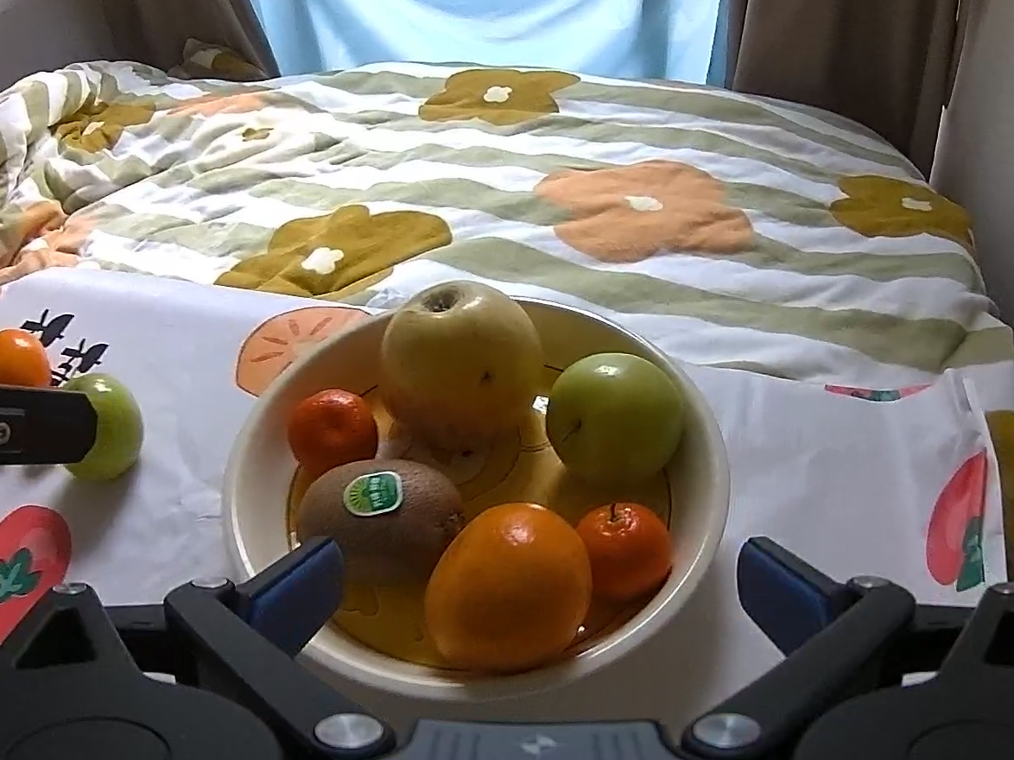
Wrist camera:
Which side of the green apple would I tap, right or left as seen in the image, to move it closer to the kiwi?
Right
Which way should I push the green apple to get it closer to the kiwi: left or right, from the camera's view?
Left
With pixel columns counted from the left edge, is the centre column minus the cream bowl at <251, 423>'s column negative or positive?
Positive
